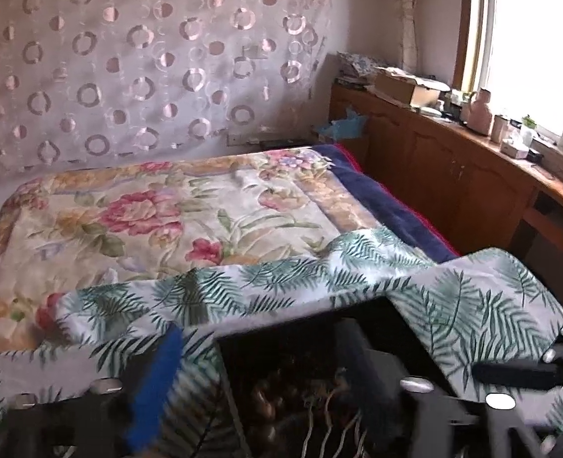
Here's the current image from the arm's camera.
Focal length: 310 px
Which is the closer of the two, the surface at <176, 417> or the surface at <163, 53>? -> the surface at <176, 417>
Distance, the surface at <187, 170> to the surface at <163, 53> (centimeters)? -> 89.6 centimeters
How far is the surface at <320, 143> from me, looking through this camera (centimeters)? -> 183.7 centimeters
Which of the surface at <357, 250> and the surface at <187, 170> is at the greater distance from the camera? -> the surface at <187, 170>
